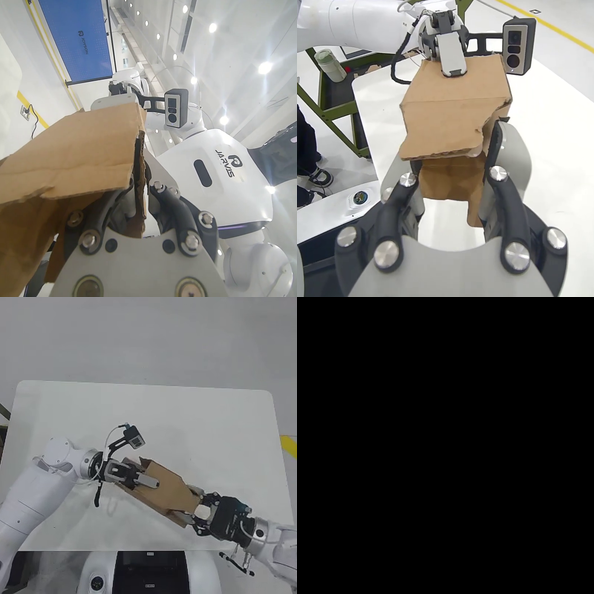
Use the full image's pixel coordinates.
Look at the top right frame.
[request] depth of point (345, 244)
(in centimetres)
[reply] Roughly 6.8 cm from the viewpoint.
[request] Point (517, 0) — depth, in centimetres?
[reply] Somewhere near 252.2 cm.
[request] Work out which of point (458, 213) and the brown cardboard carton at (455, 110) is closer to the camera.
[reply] I'd say the brown cardboard carton at (455, 110).
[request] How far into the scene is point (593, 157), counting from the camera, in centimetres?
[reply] It's 37.1 cm away.
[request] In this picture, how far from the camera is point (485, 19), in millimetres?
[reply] Somewhere near 2216 mm.
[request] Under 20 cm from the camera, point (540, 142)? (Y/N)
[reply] N
